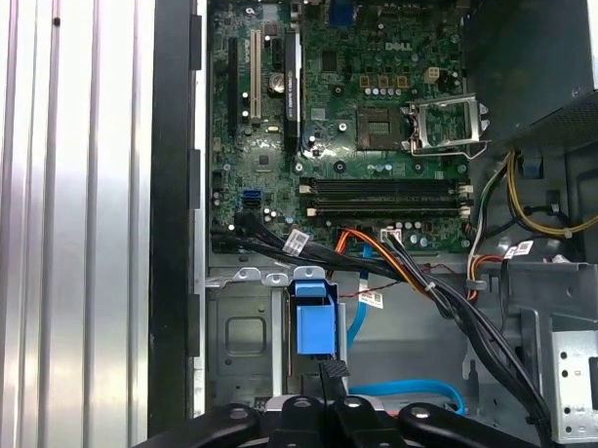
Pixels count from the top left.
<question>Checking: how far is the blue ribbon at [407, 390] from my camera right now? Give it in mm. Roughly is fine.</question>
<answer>249</answer>
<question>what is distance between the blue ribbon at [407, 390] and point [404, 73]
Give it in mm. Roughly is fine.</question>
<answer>288</answer>
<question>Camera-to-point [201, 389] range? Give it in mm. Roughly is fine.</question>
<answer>195</answer>
